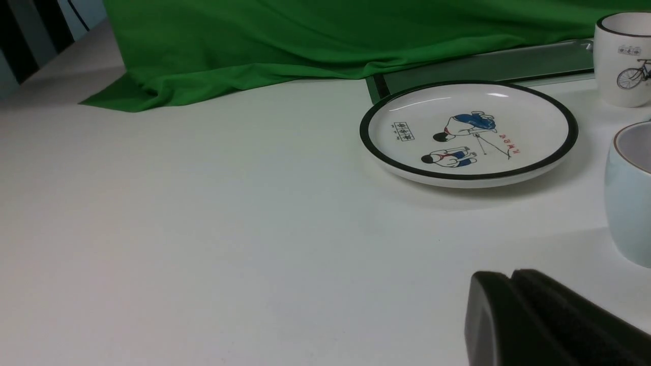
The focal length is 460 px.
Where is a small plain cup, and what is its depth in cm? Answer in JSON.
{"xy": [630, 192], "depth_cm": 27.6}
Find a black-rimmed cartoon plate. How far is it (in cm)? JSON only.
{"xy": [468, 134], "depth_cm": 44.4}
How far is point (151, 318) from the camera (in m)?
0.32
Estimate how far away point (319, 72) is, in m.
0.64
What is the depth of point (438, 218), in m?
0.36
